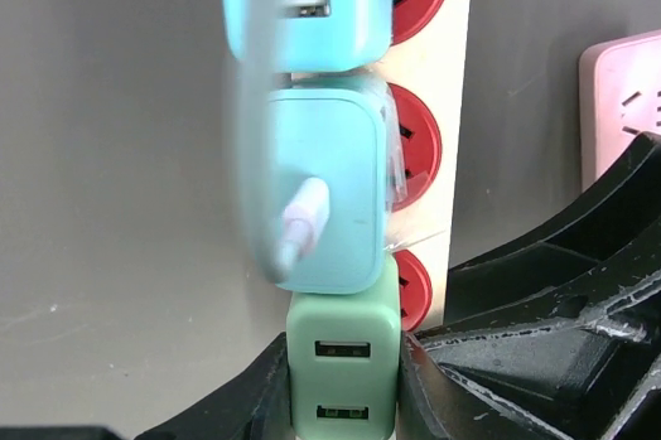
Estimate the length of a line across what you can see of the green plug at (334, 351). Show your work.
Real size ≈ 2.6 cm
Endpoints: (287, 354), (399, 349)
Size in pixels = √((399 − 287)² + (354 − 349)²) = 112 px
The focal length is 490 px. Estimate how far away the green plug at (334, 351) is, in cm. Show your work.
Distance from the camera = focal length × real size / size in pixels = 490 × 2.6 / 112 = 11.4 cm
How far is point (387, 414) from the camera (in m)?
0.120
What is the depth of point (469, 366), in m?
0.151
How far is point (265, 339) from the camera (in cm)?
20.9
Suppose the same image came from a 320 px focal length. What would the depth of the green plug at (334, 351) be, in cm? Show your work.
Distance from the camera = focal length × real size / size in pixels = 320 × 2.6 / 112 = 7.4 cm
